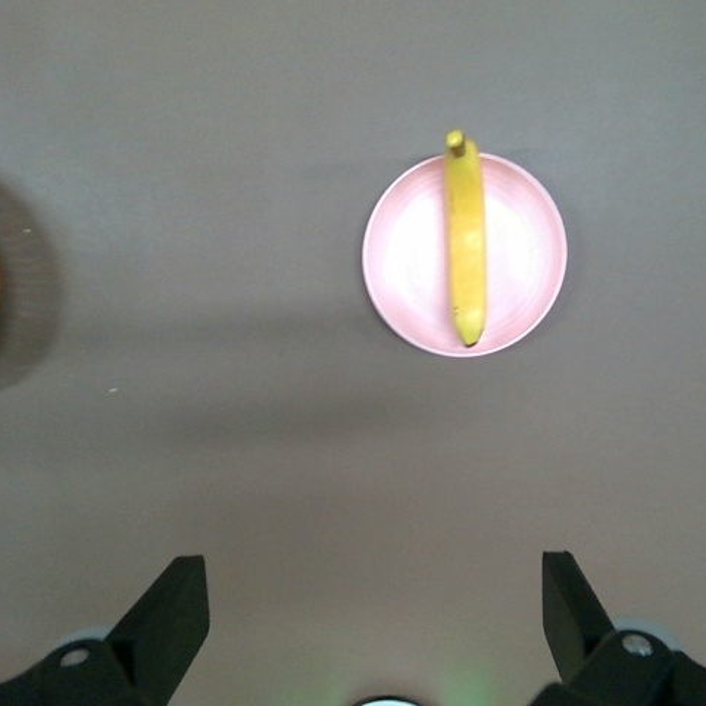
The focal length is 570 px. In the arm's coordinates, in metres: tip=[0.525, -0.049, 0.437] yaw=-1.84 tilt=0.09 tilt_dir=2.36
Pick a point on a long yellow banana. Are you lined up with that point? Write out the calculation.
Long yellow banana: at (462, 161)
Spot straight below the gripper: (417, 331)
Gap right in the image ≈ 0.042 m
Gap up in the image ≈ 0.158 m
Image right, in the arm's axes = (cos(yaw), sin(yaw)) = (cos(-1.84), sin(-1.84)) = (-0.266, -0.964)
Image up, in the arm's axes = (-sin(yaw), cos(yaw)) = (0.964, -0.266)
Move = gap right · image right + gap up · image up = 0.042 · (-0.266, -0.964) + 0.158 · (0.964, -0.266) = (0.141, -0.083) m
Goal = tip + move = (0.525, -0.049) + (0.141, -0.083) = (0.666, -0.132) m
Distance to move = √(0.141² + (-0.083)²) = 0.164 m
Lined up (within 0.02 m)? 0.164 ≥ 0.02, so no
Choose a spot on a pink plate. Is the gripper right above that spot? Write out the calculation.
Pink plate: at (403, 243)
Spot straight below the gripper: (417, 331)
Gap right in the image ≈ -0.013 m
Gap up in the image ≈ 0.088 m
Image right, in the arm's axes = (cos(yaw), sin(yaw)) = (cos(-1.84), sin(-1.84)) = (-0.266, -0.964)
Image up, in the arm's axes = (-sin(yaw), cos(yaw)) = (0.964, -0.266)
Move = gap right · image right + gap up · image up = -0.013 · (-0.266, -0.964) + 0.088 · (0.964, -0.266) = (0.088, -0.011) m
Goal = tip + move = (0.525, -0.049) + (0.088, -0.011) = (0.613, -0.060) m
Distance to move = √(0.088² + (-0.011)²) = 0.089 m
Lined up (within 0.02 m)? 0.089 ≥ 0.02, so no
